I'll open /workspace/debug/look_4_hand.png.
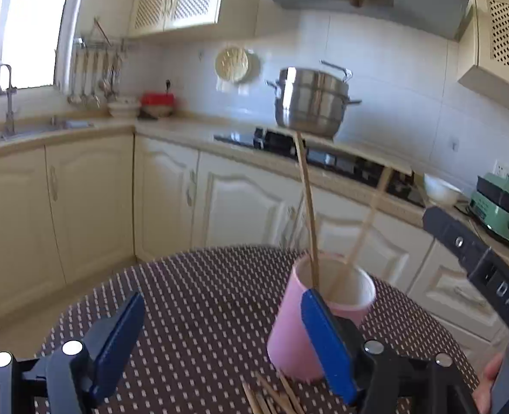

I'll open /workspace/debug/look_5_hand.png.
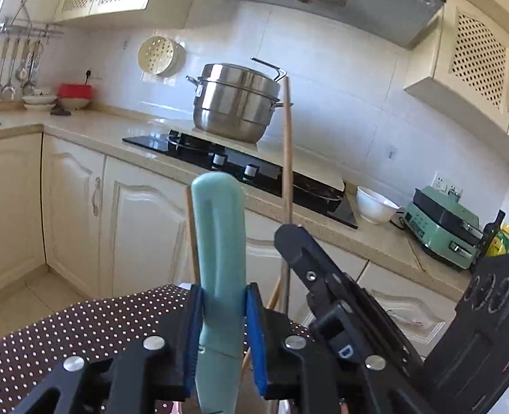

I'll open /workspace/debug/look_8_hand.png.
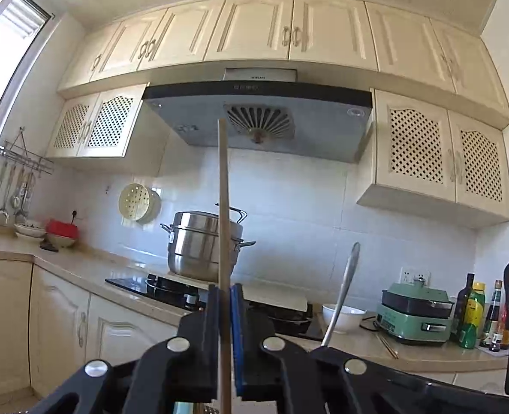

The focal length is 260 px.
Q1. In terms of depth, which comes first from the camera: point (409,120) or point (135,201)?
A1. point (409,120)

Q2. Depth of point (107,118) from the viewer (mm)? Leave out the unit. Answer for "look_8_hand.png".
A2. 1239

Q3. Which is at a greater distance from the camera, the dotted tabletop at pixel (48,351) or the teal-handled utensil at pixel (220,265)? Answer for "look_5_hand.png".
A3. dotted tabletop

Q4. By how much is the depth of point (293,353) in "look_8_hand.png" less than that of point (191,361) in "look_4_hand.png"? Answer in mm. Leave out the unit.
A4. 155

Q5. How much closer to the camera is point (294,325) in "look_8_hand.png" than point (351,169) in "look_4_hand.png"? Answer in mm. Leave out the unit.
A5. 180

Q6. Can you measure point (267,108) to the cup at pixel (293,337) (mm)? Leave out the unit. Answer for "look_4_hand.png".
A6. 1331

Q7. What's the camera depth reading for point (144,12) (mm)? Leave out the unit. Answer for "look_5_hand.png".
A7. 868

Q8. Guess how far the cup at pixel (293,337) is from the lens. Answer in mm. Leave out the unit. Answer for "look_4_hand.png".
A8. 216

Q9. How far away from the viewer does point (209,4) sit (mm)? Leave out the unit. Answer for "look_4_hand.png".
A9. 1004

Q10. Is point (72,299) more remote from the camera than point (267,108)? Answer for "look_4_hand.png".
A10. no

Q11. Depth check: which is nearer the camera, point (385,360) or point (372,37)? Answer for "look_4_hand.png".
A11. point (385,360)

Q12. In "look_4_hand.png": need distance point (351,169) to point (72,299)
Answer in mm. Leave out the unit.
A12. 1348

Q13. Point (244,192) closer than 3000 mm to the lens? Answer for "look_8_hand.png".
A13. yes

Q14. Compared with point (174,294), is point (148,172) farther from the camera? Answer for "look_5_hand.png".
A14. yes

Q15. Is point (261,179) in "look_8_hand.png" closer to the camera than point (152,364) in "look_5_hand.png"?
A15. no

